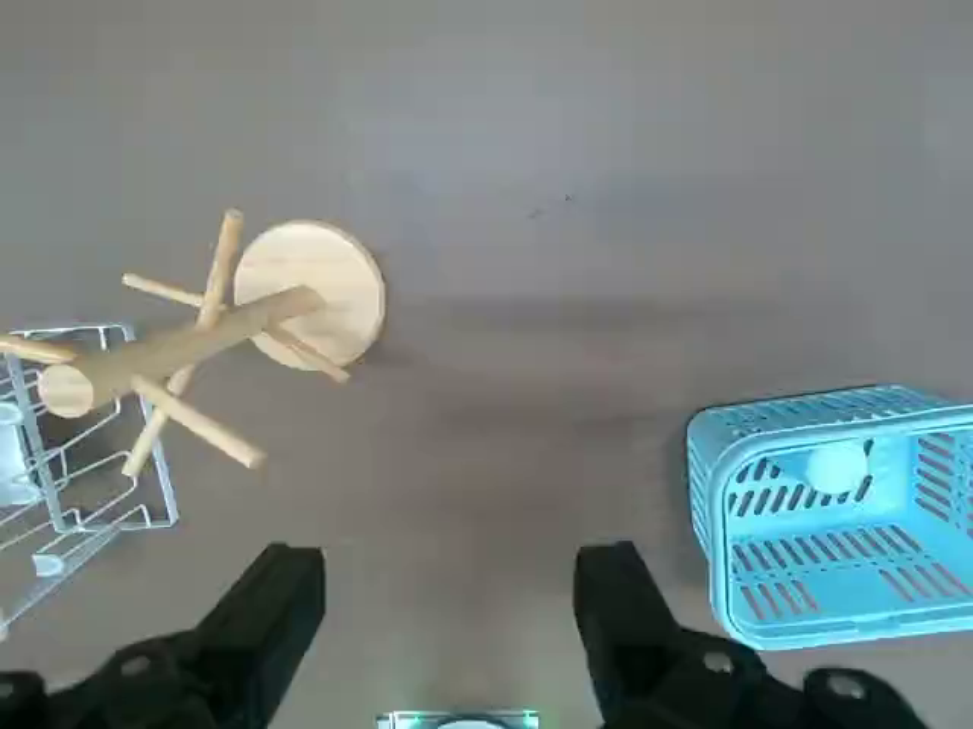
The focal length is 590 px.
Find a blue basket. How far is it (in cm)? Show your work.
Position in the image: (826, 558)
Edge pixels: (824, 394), (851, 641)
Size in pixels = √((851 - 824)² + (641 - 394)²) = 248 px
Real size ≈ 22.7 cm
Distance from the camera = focal length · real size / size in pixels = 590 · 22.7 / 248 = 54.0 cm
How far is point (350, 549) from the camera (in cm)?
66.4
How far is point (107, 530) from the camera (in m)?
0.636
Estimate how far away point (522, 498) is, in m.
0.644
